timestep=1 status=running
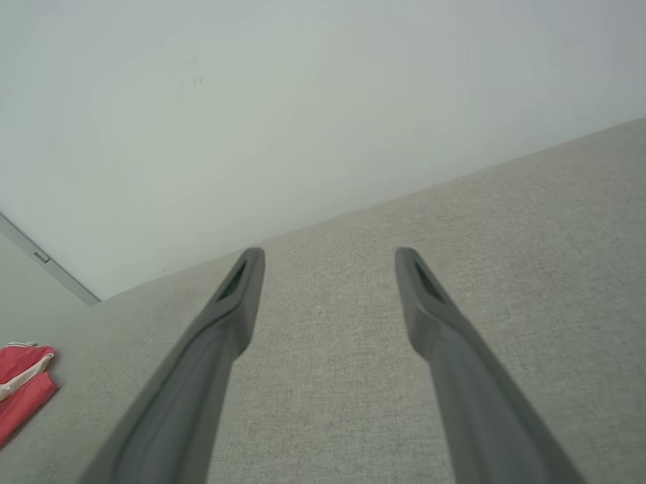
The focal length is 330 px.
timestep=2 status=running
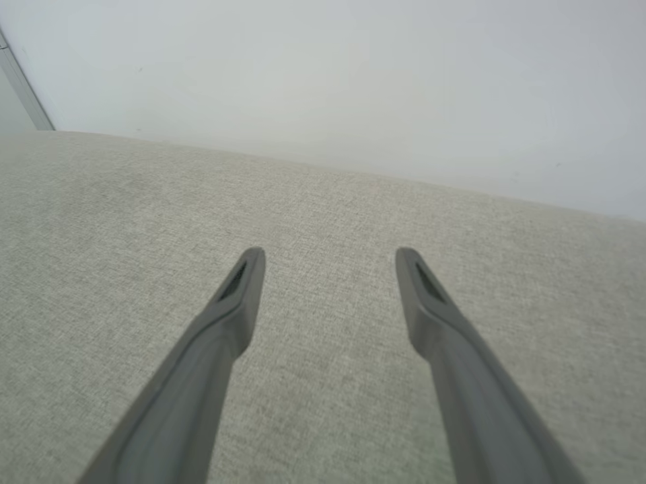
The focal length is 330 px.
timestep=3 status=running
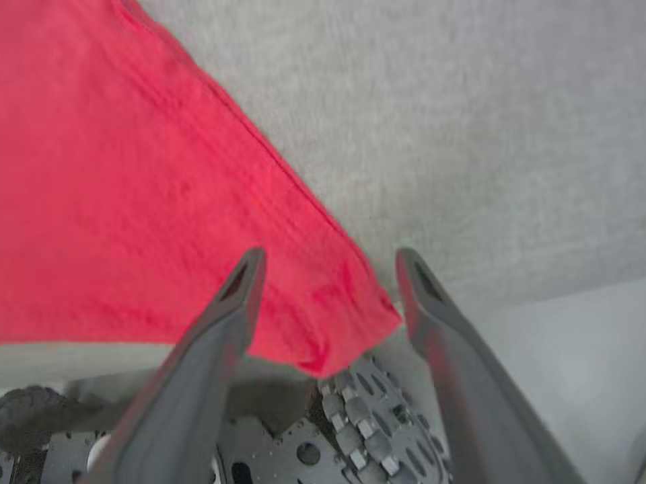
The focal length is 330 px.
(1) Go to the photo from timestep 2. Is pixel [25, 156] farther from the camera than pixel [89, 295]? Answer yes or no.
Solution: yes
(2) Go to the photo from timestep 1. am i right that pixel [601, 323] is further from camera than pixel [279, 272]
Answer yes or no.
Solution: no
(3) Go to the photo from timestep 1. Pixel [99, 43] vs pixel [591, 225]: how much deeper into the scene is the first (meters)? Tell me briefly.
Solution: About 0.274 metres further away.
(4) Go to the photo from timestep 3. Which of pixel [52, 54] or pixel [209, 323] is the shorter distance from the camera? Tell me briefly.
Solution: Pixel [209, 323], by the look of it.
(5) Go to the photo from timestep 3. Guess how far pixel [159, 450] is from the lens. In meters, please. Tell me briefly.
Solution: Close to 0.051 metres.
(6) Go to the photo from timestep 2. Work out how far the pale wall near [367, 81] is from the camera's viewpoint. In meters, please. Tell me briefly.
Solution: About 0.402 metres from the camera.
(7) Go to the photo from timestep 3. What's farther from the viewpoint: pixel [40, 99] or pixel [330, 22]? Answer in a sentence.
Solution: Pixel [40, 99] is more distant.
